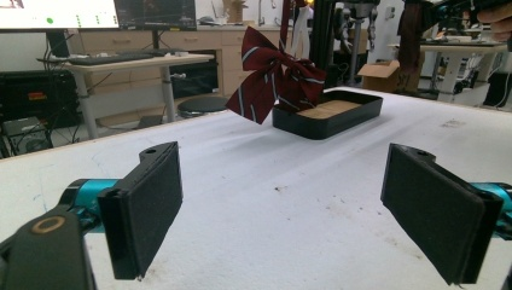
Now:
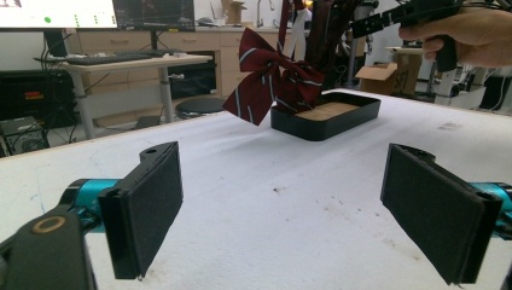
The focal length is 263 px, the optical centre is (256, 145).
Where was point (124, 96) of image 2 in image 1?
[127, 95]
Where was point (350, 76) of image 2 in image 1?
[353, 74]
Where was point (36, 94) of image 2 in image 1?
[40, 95]
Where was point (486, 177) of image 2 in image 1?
[487, 175]
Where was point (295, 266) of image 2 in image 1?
[296, 265]
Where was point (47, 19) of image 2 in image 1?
[49, 20]
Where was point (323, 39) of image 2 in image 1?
[324, 37]
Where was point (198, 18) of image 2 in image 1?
[200, 17]
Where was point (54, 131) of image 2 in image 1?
[57, 131]
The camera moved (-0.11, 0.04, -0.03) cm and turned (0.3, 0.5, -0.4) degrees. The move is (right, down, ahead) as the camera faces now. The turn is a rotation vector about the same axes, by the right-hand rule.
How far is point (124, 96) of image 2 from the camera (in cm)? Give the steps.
Same point in image 1: (127, 95)
Lens distortion: small
Corrected for the turn = (127, 95) rotated by (-0.3, -0.5, 0.4) degrees = (125, 95)
Parallax in x = 125 - 124 = 1 px, too small to triangulate
Depth ≈ 174.1 cm
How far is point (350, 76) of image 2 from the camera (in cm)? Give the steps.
Same point in image 1: (353, 74)
Lens distortion: small
Corrected for the turn = (353, 74) rotated by (-0.3, -0.5, 0.4) degrees = (351, 76)
Parallax in x = 351 - 350 = 1 px, too small to triangulate
Depth ≈ 338.3 cm
